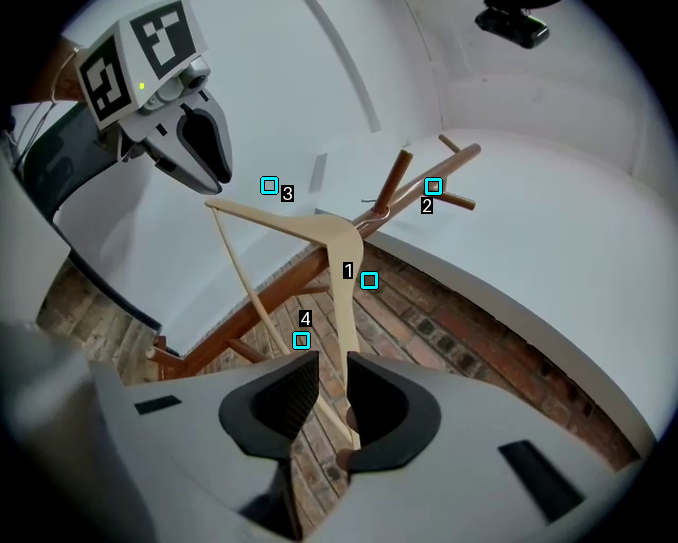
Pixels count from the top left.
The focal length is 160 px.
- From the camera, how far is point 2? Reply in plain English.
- Point 2 lies at roughly 0.244 meters from the camera.
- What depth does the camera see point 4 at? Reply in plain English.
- The distance from the camera to point 4 is 0.501 meters.
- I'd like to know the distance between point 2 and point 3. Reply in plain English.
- Straight-line distance, point 2 to point 3: 0.785 meters.
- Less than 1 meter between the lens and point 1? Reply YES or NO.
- YES
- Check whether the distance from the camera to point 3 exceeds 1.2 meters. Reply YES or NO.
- NO
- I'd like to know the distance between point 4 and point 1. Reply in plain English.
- Going straight from point 4 to point 1 covers 0.311 meters.
